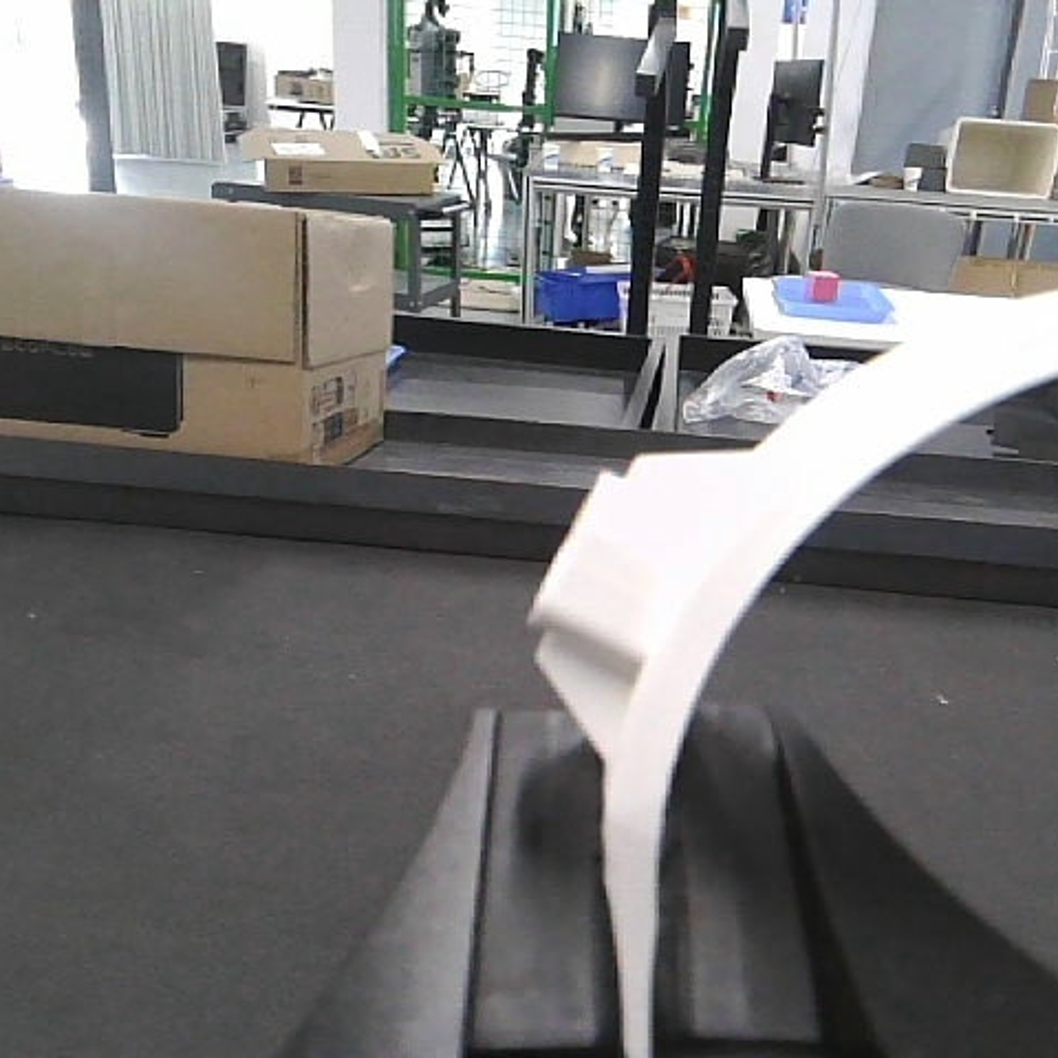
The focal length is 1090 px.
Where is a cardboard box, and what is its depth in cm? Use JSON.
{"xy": [221, 329], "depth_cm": 92.7}
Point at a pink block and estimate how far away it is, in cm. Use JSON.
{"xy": [823, 285], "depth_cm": 217.3}
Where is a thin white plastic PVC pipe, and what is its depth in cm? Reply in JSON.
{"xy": [671, 549], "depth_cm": 9.4}
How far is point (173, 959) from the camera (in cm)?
53.3
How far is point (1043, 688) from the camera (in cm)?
81.9
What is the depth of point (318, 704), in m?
0.739
